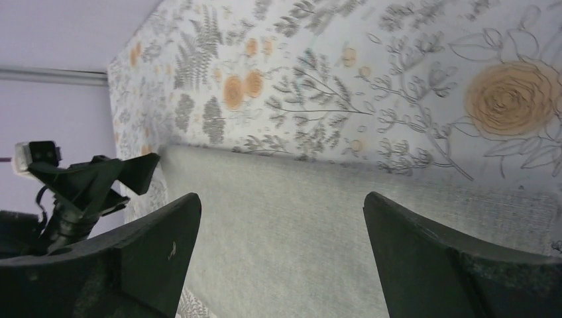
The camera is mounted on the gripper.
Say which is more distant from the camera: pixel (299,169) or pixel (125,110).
pixel (125,110)
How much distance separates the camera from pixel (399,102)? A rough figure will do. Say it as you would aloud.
one hundred ninety-one millimetres
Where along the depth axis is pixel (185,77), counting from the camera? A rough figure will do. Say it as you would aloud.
four hundred twenty-four millimetres
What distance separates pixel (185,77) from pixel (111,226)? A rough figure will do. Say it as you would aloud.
five hundred seventy-nine millimetres
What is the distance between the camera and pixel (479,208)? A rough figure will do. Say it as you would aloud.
one hundred sixty-three millimetres
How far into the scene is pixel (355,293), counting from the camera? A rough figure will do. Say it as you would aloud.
two hundred thirty-three millimetres
